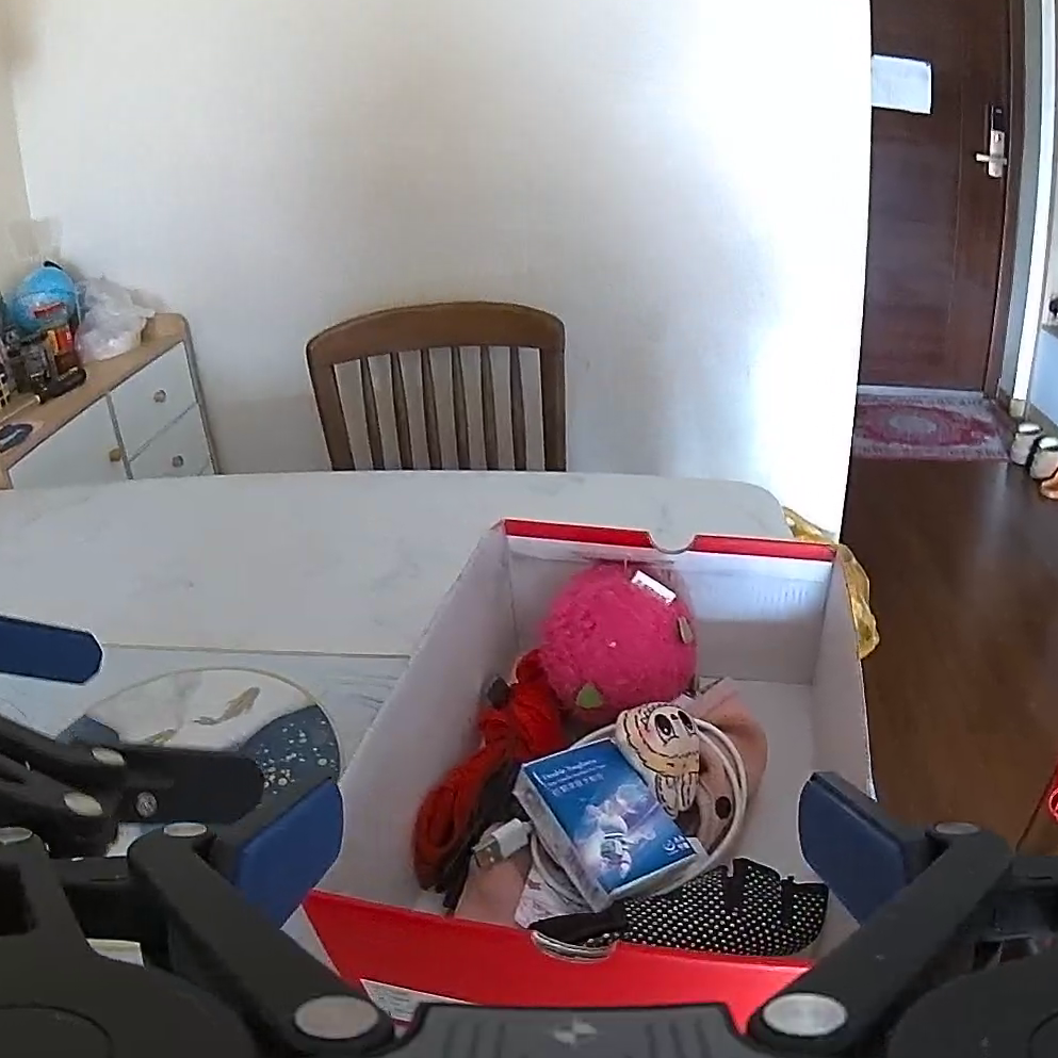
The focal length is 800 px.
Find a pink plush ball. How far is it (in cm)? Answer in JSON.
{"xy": [618, 639], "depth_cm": 40.8}
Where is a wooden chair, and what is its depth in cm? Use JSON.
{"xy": [437, 384], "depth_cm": 133.2}
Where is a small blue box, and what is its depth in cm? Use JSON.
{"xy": [607, 831], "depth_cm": 32.8}
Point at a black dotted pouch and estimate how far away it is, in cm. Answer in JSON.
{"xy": [730, 911], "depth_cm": 31.1}
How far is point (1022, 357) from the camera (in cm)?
259.3
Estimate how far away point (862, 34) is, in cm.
100.2
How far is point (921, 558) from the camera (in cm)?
193.1
